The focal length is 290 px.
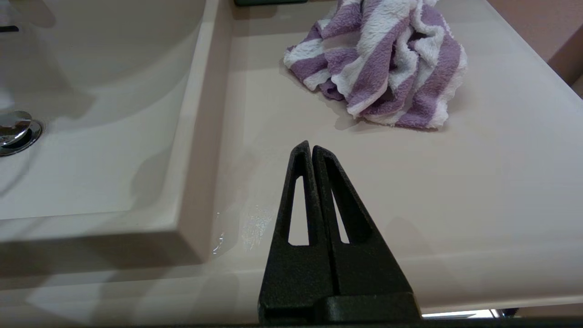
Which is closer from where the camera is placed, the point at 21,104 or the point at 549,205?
the point at 549,205

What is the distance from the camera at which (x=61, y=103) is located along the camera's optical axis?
41.1cm

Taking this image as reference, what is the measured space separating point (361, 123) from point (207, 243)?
0.568ft

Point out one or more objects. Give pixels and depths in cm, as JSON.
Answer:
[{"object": "counter", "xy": [455, 191], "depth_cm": 23.0}]

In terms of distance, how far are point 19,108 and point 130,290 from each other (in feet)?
1.277

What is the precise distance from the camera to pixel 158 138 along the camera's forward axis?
0.320 m

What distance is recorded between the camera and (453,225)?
21.4 centimetres

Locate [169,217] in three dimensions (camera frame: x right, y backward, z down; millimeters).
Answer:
(-79, -186, 33)

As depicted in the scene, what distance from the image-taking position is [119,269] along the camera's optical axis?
215mm

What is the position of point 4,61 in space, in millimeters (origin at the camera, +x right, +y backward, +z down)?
(-393, -394, -141)

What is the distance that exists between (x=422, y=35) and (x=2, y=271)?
0.384 metres

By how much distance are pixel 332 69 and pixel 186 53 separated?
203mm

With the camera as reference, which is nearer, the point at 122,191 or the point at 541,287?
the point at 541,287

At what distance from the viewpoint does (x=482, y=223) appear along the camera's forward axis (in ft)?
0.699

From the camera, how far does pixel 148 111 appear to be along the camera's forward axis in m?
0.352

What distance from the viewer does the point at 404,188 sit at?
23.6 centimetres

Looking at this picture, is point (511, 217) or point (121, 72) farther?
point (121, 72)

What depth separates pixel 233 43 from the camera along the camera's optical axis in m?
0.367
